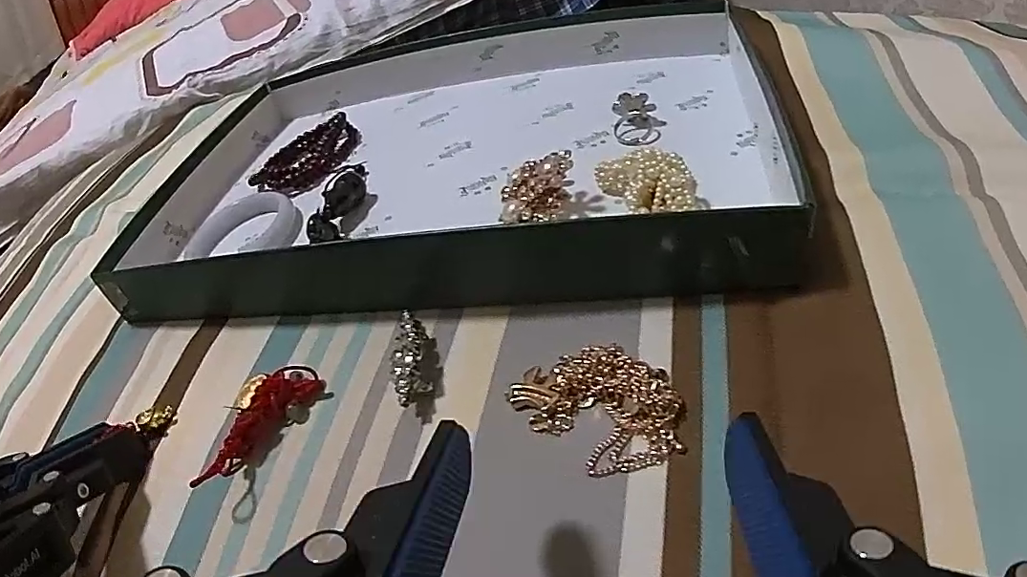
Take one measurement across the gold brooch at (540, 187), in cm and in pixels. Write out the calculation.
Actual span ≈ 2.8 cm
Edge pixels: (502, 187), (568, 187)
Span in pixels = 568 - 502 = 66 px
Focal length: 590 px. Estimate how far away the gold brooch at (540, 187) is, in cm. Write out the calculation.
Depth = focal length × actual span / span in pixels = 590 × 2.8 / 66 = 25.0 cm
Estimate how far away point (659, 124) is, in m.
0.28
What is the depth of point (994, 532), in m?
0.12
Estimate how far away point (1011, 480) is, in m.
0.12
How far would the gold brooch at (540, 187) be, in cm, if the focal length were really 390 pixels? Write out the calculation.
Depth = focal length × actual span / span in pixels = 390 × 2.8 / 66 = 16.5 cm
